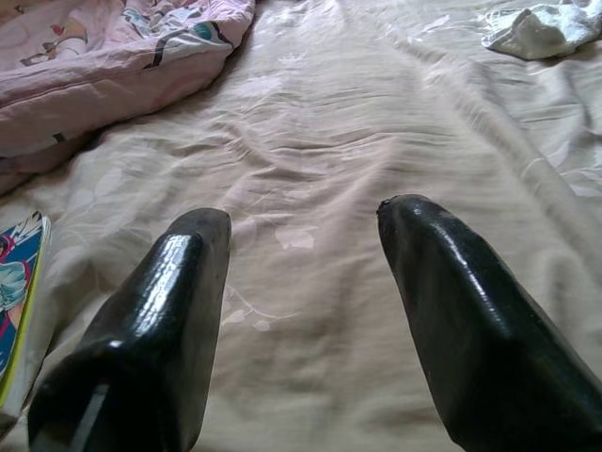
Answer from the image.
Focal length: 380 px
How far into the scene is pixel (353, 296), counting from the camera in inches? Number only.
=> 9.6
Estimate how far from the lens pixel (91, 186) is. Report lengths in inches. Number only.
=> 14.5
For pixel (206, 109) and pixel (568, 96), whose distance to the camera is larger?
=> pixel (206, 109)
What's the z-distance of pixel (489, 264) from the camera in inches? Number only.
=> 2.6
